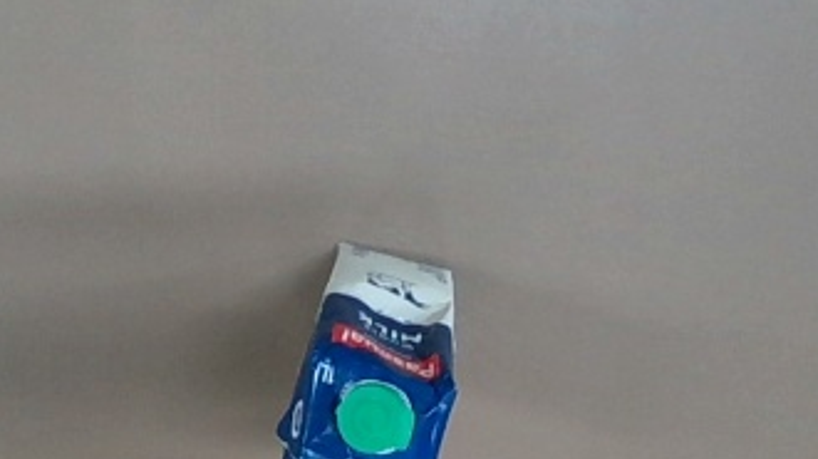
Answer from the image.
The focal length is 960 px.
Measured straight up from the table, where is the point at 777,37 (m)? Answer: 0.000 m.
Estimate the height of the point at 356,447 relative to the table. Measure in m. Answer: 0.208 m.
